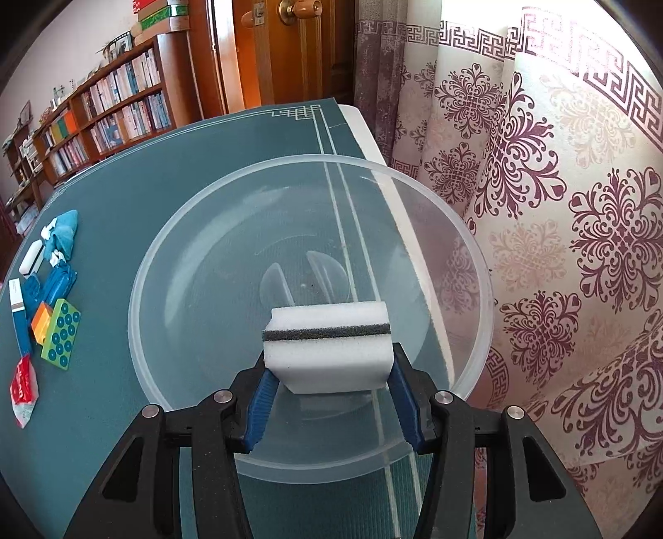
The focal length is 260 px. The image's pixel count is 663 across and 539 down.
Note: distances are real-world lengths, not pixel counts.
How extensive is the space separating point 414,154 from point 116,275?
682mm

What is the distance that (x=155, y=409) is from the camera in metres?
0.062

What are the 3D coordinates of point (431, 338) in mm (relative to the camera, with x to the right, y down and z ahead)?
(61, 36, 146)

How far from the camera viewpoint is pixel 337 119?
13.06 inches

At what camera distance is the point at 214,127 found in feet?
1.135

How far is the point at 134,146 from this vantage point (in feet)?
1.185

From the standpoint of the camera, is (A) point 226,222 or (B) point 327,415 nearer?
(B) point 327,415

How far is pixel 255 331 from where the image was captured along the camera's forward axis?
14.8 cm

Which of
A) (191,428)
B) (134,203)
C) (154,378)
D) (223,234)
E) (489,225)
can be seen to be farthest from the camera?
(134,203)

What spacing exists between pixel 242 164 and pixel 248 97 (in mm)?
1599

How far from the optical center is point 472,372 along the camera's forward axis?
0.375ft

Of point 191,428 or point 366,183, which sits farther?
point 366,183

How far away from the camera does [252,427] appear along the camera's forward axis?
68 millimetres

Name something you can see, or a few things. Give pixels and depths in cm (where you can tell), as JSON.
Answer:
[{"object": "red sachet", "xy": [23, 384]}, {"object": "white sponge", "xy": [327, 348], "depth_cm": 9.6}, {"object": "clear plastic bowl", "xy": [456, 245]}, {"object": "curtain", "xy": [560, 207]}]

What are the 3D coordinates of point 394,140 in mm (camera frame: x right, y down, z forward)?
(174, -392, 623)

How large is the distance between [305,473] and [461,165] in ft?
1.673

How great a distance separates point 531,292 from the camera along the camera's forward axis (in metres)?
0.216

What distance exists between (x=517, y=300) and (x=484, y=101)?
0.329 meters
